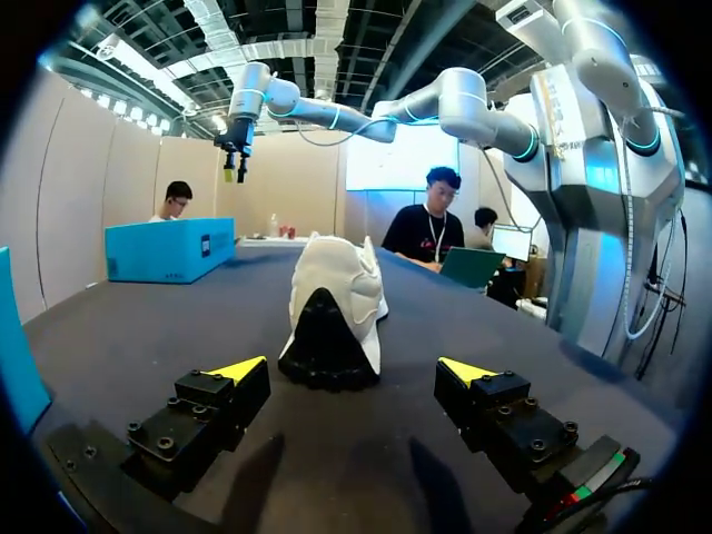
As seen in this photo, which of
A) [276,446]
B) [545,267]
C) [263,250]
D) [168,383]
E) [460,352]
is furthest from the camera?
[545,267]

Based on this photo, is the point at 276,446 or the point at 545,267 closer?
the point at 276,446

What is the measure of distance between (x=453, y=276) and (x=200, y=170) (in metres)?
2.750

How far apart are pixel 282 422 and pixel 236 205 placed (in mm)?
2748

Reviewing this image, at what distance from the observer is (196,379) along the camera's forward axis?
6.4cm

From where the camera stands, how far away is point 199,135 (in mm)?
4234

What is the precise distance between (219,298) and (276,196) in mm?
2253

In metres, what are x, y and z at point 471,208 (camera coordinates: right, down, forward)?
(1.271, -0.690, 2.261)

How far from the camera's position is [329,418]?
0.147 metres

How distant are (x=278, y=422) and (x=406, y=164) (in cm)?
202.0

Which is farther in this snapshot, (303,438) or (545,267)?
(545,267)

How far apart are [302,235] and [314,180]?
593 millimetres

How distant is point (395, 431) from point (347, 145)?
99.19 inches

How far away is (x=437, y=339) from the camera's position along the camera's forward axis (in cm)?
27.5

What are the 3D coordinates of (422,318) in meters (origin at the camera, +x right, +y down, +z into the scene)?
(0.103, 0.070, 0.340)

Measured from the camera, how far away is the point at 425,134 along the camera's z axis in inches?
65.29

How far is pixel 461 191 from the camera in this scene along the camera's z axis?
7.097ft

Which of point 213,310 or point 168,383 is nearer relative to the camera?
point 168,383

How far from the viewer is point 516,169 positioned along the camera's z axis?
53.6cm

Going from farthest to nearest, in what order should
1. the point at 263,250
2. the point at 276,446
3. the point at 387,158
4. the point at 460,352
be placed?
the point at 387,158, the point at 263,250, the point at 460,352, the point at 276,446

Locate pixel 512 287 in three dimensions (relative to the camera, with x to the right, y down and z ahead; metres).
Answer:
(1.643, 0.159, 2.040)

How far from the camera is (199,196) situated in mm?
2192

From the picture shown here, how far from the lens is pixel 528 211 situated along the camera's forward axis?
2304 mm
